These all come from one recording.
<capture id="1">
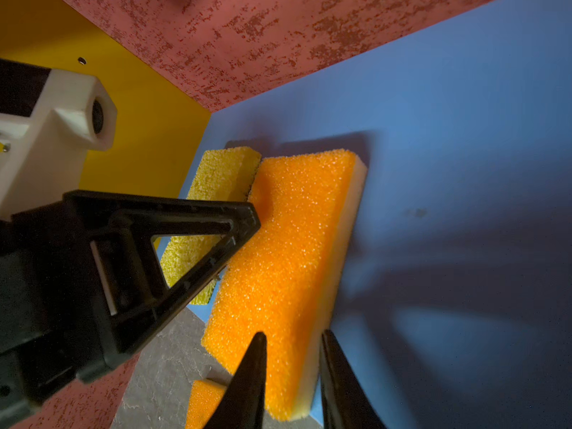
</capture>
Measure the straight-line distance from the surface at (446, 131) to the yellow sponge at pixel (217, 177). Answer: About 17 cm.
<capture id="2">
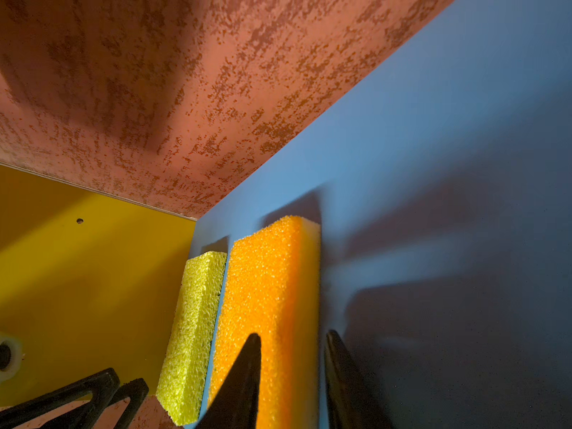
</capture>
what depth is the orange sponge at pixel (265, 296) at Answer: About 12 cm.
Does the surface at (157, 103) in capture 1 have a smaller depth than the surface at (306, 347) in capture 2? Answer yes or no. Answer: No.
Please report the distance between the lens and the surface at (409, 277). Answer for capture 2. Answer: About 9 cm.
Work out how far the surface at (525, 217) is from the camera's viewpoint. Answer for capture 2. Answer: About 7 cm.
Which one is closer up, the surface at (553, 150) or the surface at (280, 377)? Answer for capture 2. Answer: The surface at (553, 150).
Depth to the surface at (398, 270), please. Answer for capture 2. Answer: About 9 cm.
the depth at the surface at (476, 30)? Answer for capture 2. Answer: About 9 cm.
